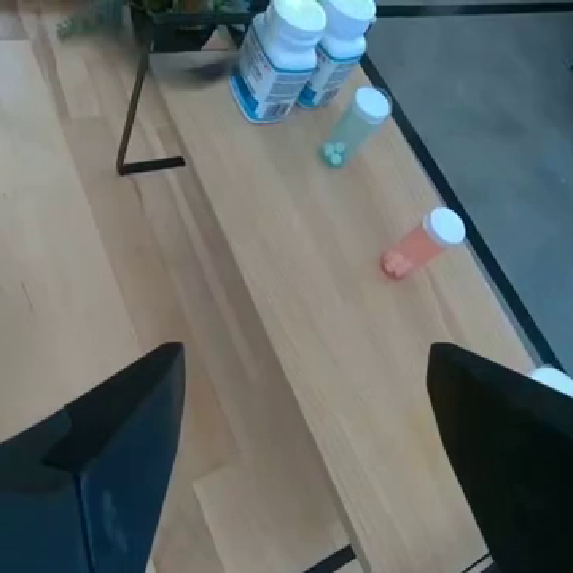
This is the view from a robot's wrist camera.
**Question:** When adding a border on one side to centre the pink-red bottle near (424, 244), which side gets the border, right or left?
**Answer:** Right

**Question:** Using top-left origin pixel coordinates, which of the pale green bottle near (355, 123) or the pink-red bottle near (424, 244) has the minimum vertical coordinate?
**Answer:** The pale green bottle

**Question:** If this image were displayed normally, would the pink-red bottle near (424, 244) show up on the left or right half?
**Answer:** Right

